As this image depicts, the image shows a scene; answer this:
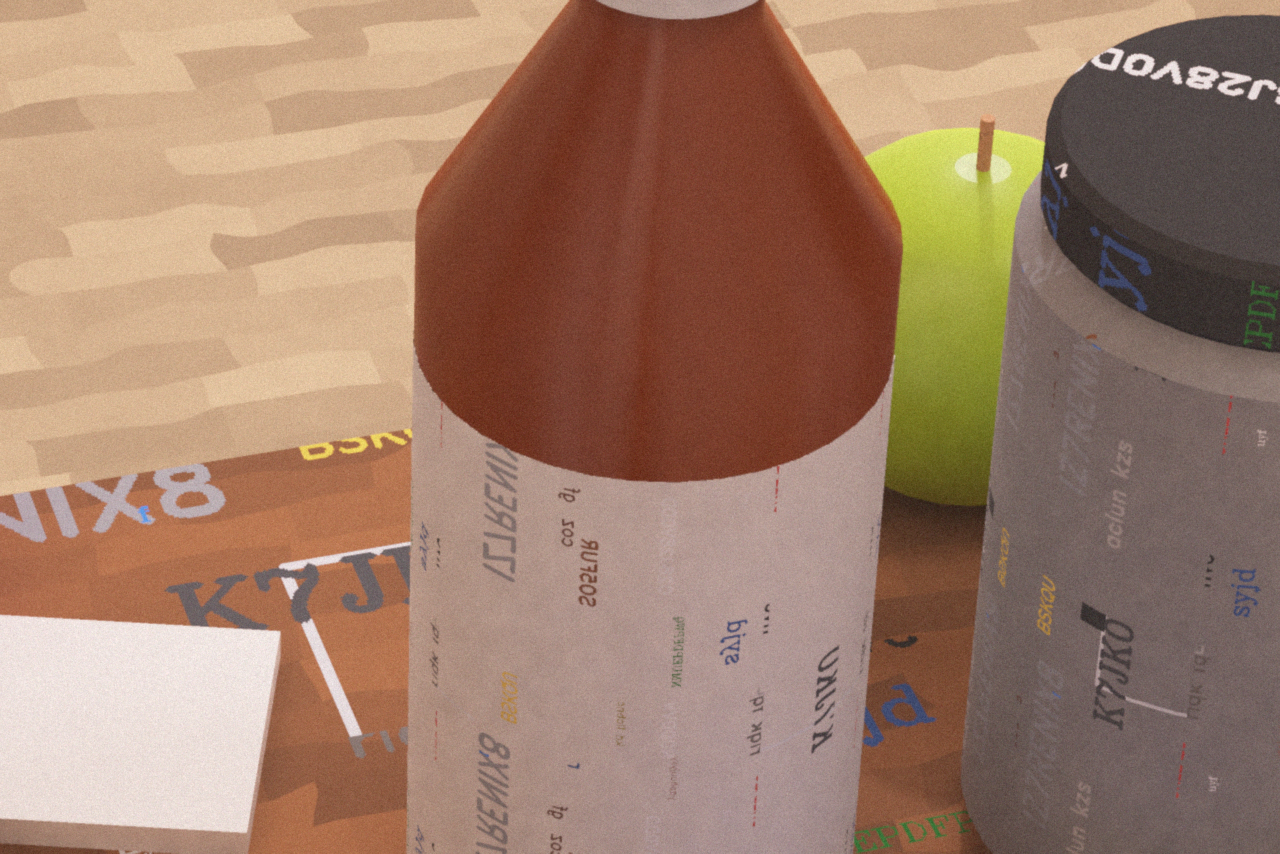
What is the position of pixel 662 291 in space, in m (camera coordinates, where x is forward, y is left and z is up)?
(0.669, -0.003, 0.018)

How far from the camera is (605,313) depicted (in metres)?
0.670

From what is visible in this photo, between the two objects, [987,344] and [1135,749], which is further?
[987,344]

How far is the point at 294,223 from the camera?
2.395 meters

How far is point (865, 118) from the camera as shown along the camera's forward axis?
249.0 centimetres

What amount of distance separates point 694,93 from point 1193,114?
0.314ft

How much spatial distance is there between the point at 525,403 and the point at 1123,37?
1912 millimetres

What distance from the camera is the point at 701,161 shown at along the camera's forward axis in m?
0.667

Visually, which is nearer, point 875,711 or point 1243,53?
point 1243,53

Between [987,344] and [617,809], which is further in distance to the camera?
[987,344]

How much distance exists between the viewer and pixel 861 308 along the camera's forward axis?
26.86 inches

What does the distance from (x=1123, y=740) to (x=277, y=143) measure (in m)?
1.734

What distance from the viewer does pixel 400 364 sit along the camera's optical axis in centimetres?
230.4

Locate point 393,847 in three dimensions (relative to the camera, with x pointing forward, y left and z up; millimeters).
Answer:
(788, 39, -67)

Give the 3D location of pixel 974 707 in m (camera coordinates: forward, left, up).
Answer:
(0.781, -0.053, -0.045)

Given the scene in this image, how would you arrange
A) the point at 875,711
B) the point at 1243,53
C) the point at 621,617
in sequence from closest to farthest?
1. the point at 621,617
2. the point at 1243,53
3. the point at 875,711

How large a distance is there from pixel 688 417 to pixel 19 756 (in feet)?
0.554

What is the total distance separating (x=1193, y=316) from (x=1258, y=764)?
0.260 feet

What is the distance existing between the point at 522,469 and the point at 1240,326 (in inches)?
4.13

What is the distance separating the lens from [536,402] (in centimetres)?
67.9

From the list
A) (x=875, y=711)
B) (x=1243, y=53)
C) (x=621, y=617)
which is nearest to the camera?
(x=621, y=617)

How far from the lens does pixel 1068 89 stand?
0.731 metres

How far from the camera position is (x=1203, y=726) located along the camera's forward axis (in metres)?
0.740
